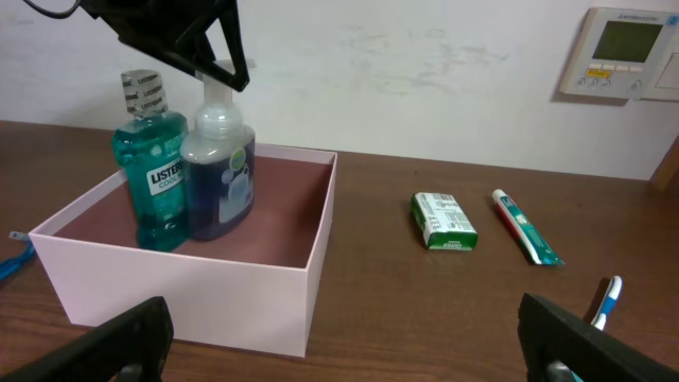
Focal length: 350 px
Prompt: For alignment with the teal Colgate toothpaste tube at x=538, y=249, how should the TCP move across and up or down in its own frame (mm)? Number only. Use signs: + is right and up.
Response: 230, -154

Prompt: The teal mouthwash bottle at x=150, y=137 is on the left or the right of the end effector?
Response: left

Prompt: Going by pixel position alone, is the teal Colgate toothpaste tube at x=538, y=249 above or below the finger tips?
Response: above

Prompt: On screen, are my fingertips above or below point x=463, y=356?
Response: above

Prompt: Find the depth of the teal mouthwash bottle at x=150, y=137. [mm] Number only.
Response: 293

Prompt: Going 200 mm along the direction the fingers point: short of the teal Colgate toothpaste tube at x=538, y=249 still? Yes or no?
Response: yes

